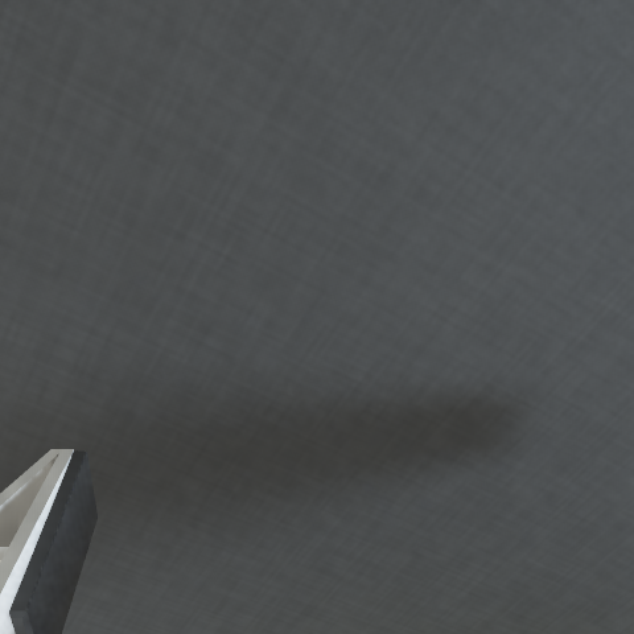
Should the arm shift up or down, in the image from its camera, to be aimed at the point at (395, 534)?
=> Down
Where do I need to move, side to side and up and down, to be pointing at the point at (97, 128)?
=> Left by 0.047 meters and up by 0.050 meters
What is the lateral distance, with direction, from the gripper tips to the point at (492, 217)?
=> Right by 0.013 meters
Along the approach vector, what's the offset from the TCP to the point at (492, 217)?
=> 0.023 meters
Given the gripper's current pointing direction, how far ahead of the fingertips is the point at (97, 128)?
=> 0.023 meters
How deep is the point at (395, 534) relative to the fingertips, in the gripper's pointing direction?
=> 0.021 meters
